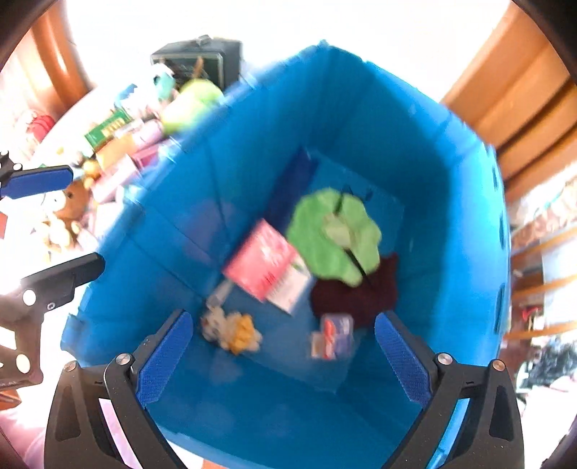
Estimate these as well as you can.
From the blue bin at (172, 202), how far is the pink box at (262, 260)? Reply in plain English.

A string stretched from the blue bin at (172, 202) to the pink box at (262, 260) would measure 224mm.

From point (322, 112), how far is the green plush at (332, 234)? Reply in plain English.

A string stretched from point (322, 112) to the green plush at (332, 234) would measure 279mm.

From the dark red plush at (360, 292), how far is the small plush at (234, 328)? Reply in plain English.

A string stretched from the dark red plush at (360, 292) to the small plush at (234, 328) would measure 253mm.

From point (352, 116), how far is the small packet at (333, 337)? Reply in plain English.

A string stretched from point (352, 116) to the small packet at (333, 337) would measure 454mm.

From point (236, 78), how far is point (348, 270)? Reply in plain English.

A string stretched from point (236, 78) to point (348, 270) would measure 686mm.

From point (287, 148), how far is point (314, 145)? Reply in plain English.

A string stretched from point (287, 148) to point (314, 145) would measure 131mm.

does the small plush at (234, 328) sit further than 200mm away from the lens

yep

